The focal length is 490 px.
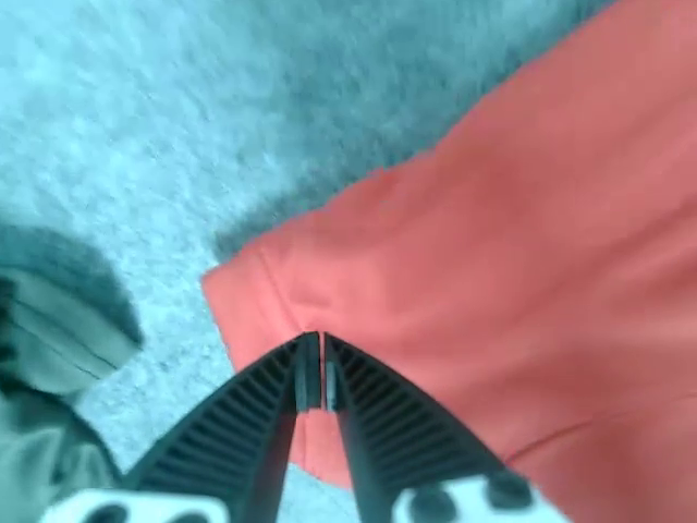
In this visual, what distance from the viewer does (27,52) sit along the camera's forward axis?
0.535ft

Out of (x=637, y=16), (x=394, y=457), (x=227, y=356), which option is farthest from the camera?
(x=227, y=356)

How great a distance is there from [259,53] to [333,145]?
3.7 cm

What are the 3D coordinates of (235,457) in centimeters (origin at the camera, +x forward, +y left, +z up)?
(8.8, 2.0, -3.4)

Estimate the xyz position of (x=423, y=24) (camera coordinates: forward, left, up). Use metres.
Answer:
(0.156, -0.024, 0.075)

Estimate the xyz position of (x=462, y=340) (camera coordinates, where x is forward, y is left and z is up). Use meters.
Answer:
(0.167, -0.039, -0.026)

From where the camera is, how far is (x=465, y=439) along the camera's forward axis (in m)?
0.09

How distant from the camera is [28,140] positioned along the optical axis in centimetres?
17.1

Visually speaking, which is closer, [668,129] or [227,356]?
[668,129]

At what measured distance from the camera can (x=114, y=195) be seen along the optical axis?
0.17 m

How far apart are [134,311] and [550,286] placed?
0.15 m

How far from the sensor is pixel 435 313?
0.17m

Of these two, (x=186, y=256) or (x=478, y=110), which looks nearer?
(x=478, y=110)

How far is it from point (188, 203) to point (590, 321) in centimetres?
14.4

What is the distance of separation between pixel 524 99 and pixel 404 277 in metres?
0.07

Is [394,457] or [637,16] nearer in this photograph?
[394,457]

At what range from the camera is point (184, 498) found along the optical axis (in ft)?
0.25

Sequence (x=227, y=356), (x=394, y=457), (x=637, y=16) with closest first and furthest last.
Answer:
(x=394, y=457) < (x=637, y=16) < (x=227, y=356)

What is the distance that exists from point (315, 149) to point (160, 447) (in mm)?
109

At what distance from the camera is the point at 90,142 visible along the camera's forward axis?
0.17m

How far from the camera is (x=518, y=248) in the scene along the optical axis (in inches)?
6.33

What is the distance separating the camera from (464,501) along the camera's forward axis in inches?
2.88

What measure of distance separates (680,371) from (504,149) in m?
0.10
